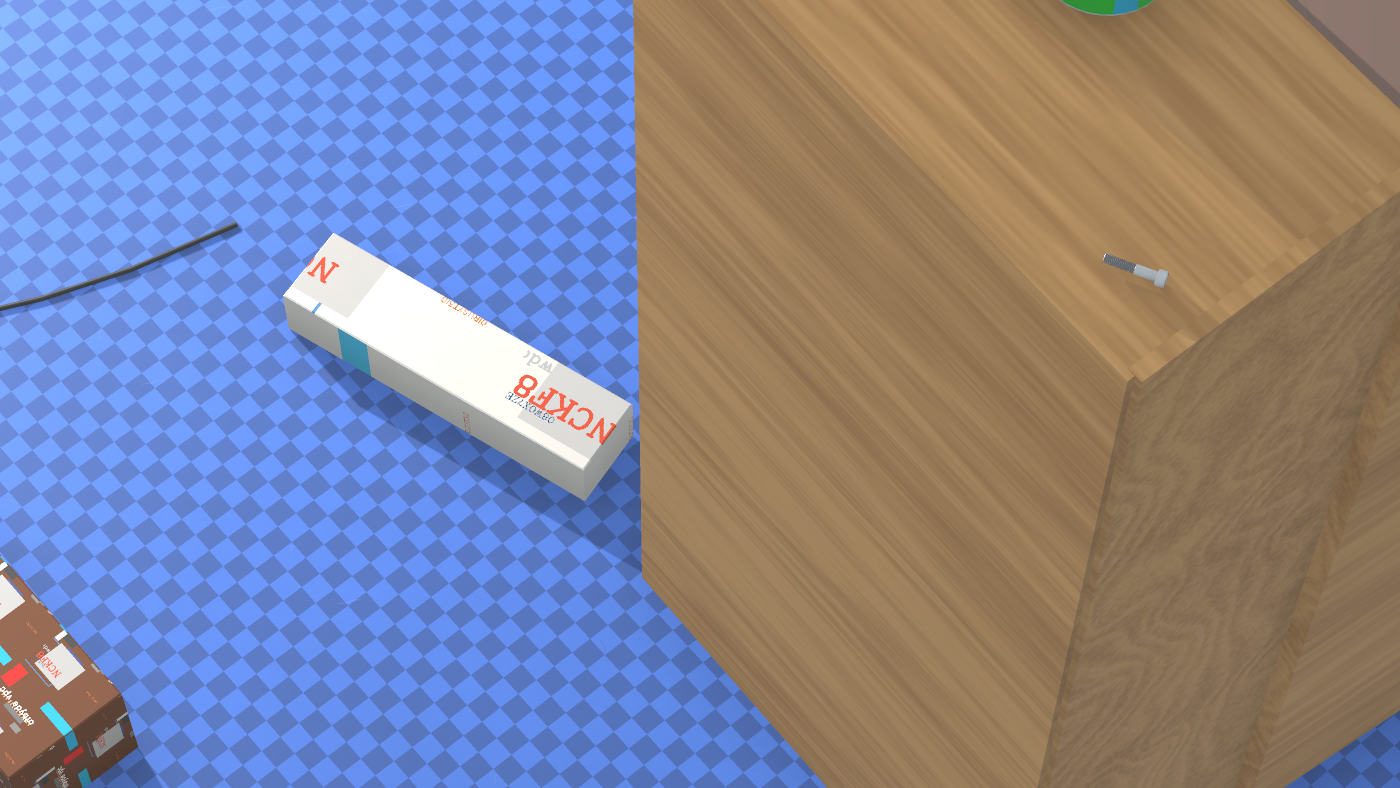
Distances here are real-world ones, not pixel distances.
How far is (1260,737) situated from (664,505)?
316 mm

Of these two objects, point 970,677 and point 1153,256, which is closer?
point 1153,256

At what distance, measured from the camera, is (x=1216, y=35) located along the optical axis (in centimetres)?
144.2

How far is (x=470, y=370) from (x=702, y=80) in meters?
0.534

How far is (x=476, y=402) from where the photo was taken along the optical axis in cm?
204.1

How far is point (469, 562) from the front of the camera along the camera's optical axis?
203.8 cm

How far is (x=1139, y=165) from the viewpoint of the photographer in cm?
141.5

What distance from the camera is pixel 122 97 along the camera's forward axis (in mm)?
2173

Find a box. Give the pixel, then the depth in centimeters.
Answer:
(459, 366), 205.1 centimeters

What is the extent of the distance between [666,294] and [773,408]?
0.076 metres

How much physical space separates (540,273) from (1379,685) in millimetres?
514

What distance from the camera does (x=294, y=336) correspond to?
2.101 meters

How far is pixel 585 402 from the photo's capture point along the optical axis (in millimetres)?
2041

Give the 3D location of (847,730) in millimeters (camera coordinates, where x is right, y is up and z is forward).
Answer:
(72, -165, 1893)

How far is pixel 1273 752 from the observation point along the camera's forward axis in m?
1.908

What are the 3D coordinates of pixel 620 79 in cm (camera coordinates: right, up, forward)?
(-4.5, 17.8, 218.0)

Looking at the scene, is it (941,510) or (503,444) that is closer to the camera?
(941,510)

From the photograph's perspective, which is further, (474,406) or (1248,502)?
(474,406)
